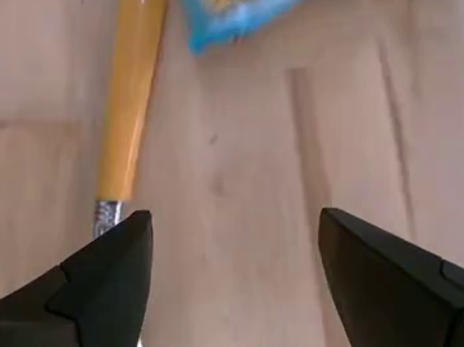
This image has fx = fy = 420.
- jaw tip to the orange handle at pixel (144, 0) distance: 11 cm
